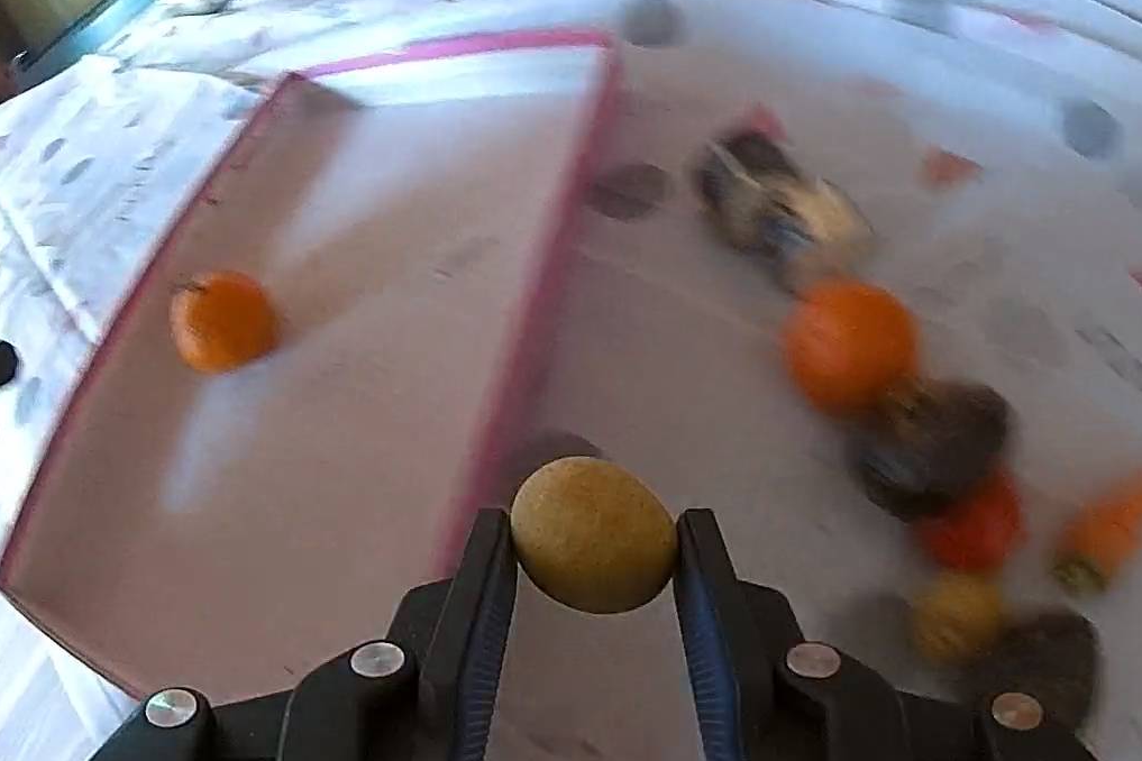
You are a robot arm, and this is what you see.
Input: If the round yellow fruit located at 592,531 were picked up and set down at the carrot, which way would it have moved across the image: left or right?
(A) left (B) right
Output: B
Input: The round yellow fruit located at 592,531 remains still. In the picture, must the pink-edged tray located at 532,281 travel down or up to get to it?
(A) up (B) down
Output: B
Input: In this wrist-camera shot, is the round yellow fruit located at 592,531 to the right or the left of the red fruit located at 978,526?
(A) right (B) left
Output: B
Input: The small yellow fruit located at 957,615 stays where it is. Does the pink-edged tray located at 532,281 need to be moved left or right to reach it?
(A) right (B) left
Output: A
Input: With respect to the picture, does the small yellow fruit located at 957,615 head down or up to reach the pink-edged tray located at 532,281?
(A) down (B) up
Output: B
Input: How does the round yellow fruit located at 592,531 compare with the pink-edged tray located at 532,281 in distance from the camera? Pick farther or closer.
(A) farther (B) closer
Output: B
